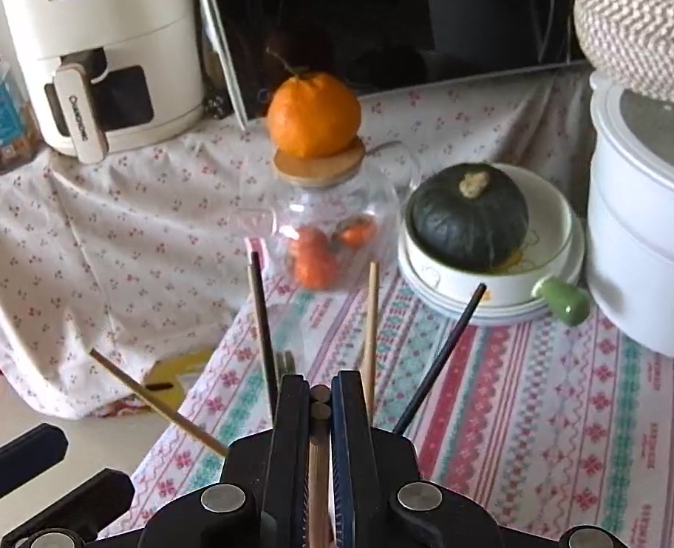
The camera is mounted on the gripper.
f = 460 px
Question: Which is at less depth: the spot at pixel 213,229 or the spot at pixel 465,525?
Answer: the spot at pixel 465,525

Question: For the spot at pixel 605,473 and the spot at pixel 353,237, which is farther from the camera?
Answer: the spot at pixel 353,237

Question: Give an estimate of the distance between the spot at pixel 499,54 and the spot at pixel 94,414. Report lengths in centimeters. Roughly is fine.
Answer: approx. 81 cm

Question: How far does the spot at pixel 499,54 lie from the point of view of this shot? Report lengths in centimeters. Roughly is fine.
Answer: approx. 56 cm

